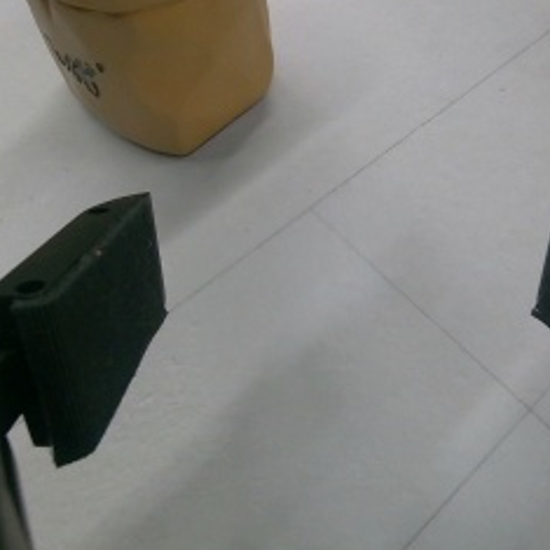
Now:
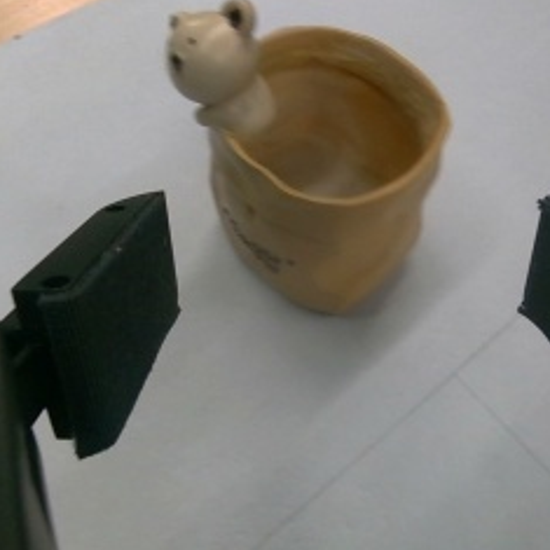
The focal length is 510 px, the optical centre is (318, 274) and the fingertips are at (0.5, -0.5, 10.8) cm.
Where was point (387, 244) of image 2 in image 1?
[209, 45]
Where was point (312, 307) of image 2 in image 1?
[154, 147]
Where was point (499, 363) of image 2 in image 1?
[361, 197]
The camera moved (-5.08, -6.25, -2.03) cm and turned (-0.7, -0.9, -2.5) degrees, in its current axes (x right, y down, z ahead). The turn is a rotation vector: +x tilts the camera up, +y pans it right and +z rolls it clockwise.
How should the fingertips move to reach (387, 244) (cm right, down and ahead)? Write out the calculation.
Same point in image 1: (209, 45)
Lens distortion: small
Without the rotation = (209, 45) rotated by (0.7, 0.9, 2.5) degrees = (227, 34)
Parallax in y = 34 - 244 = -210 px
Pixels from centre = 34 - 274 = -240 px
Depth = (focal length * move down - pixels from centre * move ahead) / parallax = (510 * (-6.25) - (-240) * (-2.03)) / (-210) = (-3187.5 - 487.2) / (-210) = -3674.7 / (-210) = 17.5 cm
Right of the camera = (x - centre x) * depth / focal length = (387 - 318) * 17.5 / 510 = 2.4 cm
Down from the camera = (y - centre y) * depth / focal length = (244 - 274) * 17.5 / 510 = -1.0 cm
Offset = (right, down, depth) - fingertips = (2.4, -1.0, 17.5) - (0.5, -0.5, 10.8) = (1.9, -0.5, 6.7) cm
Between the fingers? no
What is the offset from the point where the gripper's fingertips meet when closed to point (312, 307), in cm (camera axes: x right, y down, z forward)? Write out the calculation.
Same point in image 1: (154, 147)
Lens distortion: small
Without the rotation = (154, 147) rotated by (0.7, 0.9, 2.5) degrees = (168, 134)
Parallax in y = 134 - 307 = -173 px
Pixels from centre = 134 - 274 = -140 px
Depth = (focal length * move down - pixels from centre * move ahead) / parallax = (510 * (-6.25) - (-140) * (-2.03)) / (-173) = (-3187.5 - 284.2) / (-173) = -3471.7 / (-173) = 20.1 cm
Right of the camera = (x - centre x) * depth / focal length = (312 - 318) * 20.1 / 510 = -0.2 cm
Down from the camera = (y - centre y) * depth / focal length = (307 - 274) * 20.1 / 510 = 1.3 cm
Offset = (right, down, depth) - fingertips = (-0.2, 1.3, 20.1) - (0.5, -0.5, 10.8) = (-0.7, 1.8, 9.3) cm
Between the fingers? no
